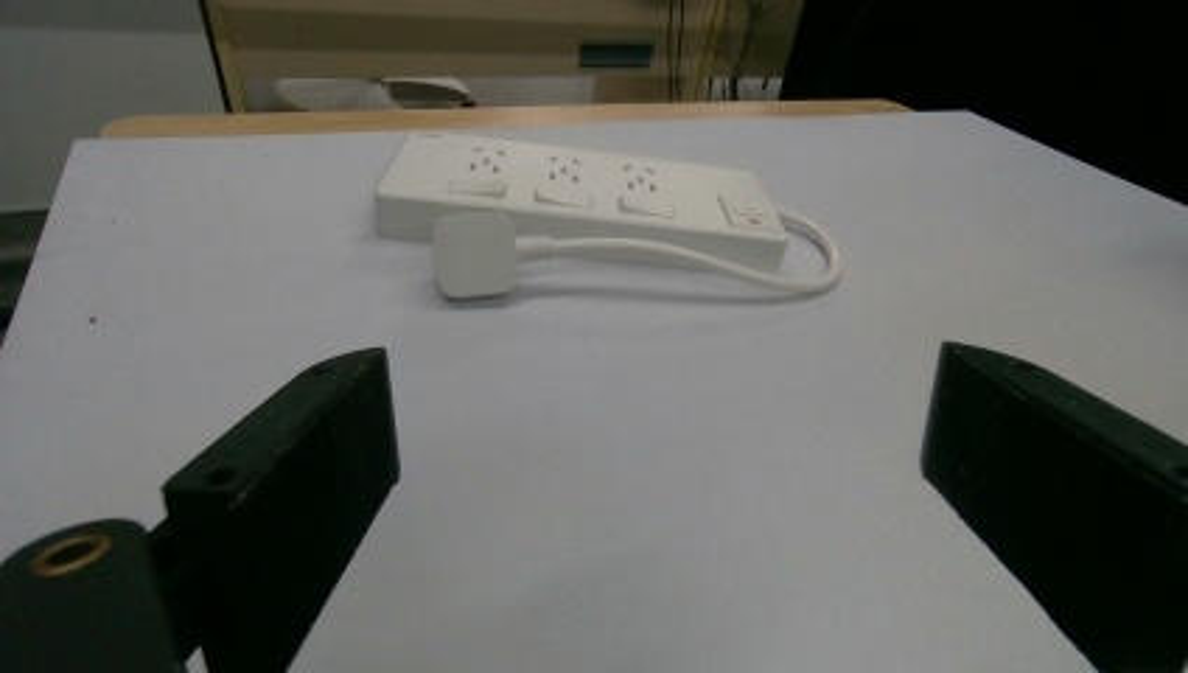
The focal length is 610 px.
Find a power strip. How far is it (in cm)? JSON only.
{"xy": [570, 192], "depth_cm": 32.1}
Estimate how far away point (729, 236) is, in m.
0.316
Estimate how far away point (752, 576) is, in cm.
19.1
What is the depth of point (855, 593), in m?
0.191
